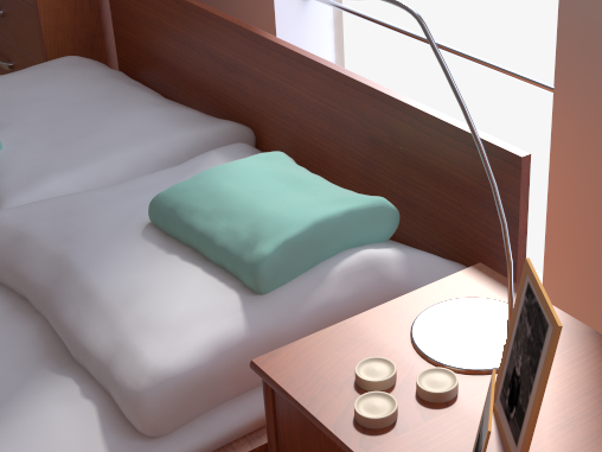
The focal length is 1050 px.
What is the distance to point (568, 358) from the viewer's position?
1.26 meters

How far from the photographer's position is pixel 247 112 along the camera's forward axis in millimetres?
2135

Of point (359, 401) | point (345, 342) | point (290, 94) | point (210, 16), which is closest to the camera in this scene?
point (359, 401)

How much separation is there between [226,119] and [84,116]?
11.3 inches

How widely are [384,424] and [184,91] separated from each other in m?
1.35

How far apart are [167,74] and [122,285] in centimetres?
97

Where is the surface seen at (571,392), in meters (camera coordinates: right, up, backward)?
(0.31, -0.19, -1.20)

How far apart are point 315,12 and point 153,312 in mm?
1217

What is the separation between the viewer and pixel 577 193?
175 centimetres

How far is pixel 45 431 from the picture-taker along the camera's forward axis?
1.37m

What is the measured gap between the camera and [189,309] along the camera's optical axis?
1.46 m

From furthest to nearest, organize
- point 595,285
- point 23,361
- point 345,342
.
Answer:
point 595,285 → point 23,361 → point 345,342

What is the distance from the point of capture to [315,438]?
125 cm

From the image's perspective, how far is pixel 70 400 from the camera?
1.42m

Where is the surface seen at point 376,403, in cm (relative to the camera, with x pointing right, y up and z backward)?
(9, -20, -119)

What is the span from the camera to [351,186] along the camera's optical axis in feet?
6.16

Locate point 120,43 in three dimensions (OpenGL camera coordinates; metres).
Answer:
(-0.44, 0.44, -2.60)

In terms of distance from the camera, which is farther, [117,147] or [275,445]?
[117,147]

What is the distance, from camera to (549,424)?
1.15 metres

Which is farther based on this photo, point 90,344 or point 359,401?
point 90,344

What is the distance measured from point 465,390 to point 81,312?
0.59 meters

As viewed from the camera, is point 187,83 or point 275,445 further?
point 187,83

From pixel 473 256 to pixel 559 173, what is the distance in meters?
0.26
